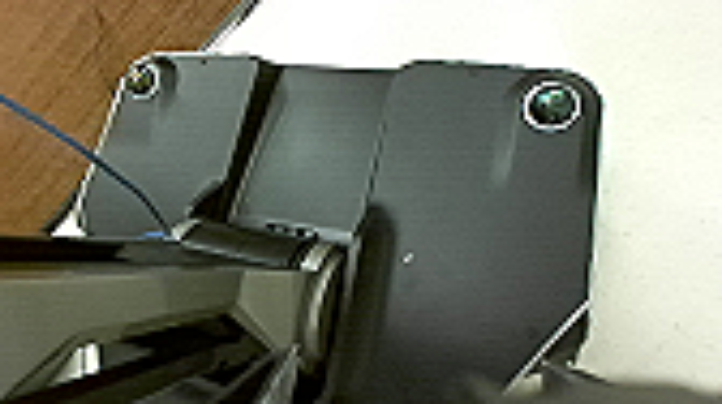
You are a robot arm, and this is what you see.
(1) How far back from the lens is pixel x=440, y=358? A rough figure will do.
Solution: About 15 in
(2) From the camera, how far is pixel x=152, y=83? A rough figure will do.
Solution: About 22 in
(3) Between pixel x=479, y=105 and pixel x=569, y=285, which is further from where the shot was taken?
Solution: Pixel x=479, y=105
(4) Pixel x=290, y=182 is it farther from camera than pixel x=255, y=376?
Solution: Yes
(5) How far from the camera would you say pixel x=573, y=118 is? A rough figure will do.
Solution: About 16 in
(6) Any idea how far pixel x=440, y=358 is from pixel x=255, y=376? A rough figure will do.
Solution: About 12 in
